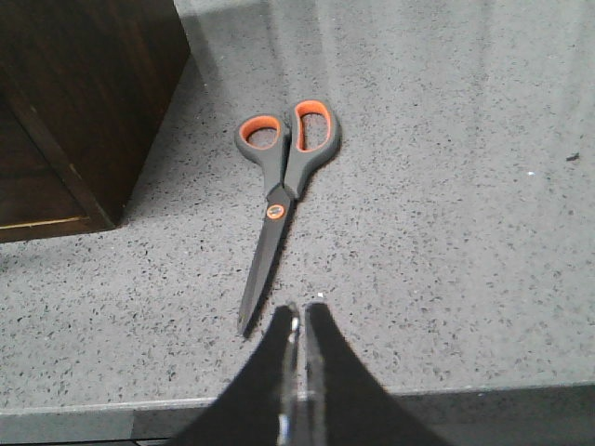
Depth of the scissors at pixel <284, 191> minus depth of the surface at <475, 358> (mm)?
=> 89 millimetres
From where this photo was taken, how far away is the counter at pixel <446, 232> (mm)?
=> 254 millimetres
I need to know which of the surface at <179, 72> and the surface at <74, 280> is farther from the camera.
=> The surface at <179, 72>
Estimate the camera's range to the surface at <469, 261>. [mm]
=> 238 millimetres
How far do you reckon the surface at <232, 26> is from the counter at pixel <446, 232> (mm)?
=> 377 millimetres
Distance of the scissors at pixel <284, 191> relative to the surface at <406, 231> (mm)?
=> 81 millimetres
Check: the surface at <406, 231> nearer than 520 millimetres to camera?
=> Yes
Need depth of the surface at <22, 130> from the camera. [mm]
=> 248 millimetres
